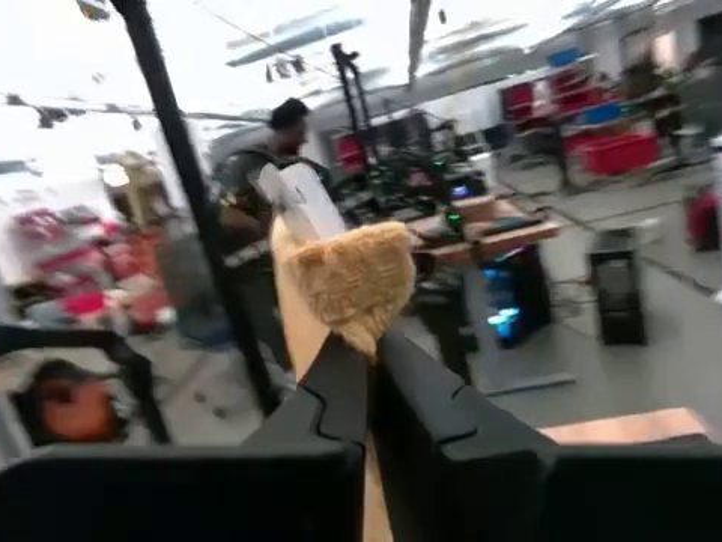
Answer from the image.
Q1. How far away from the viewer does the surface at (x=426, y=514) sit?
1. 11.8 centimetres 2. 6.7 centimetres 3. 3.8 centimetres
A1. 2.

Q2. How far away from the viewer does the surface at (x=357, y=411) sit?
1. 2.3 centimetres 2. 6.8 centimetres 3. 4.0 centimetres
A2. 2.

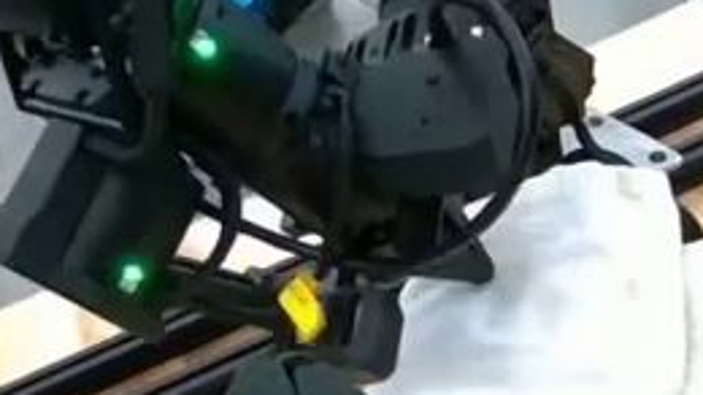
Q3. How far away from the viewer does the surface at (x=504, y=152) sit?
1. 18.3 centimetres 2. 32.6 centimetres 3. 103.3 centimetres 4. 58.0 centimetres
A3. 2.

Q4. How far away from the viewer does the surface at (x=674, y=236) sit?
1. 47.8 centimetres 2. 86.0 centimetres 3. 26.5 centimetres
A4. 1.

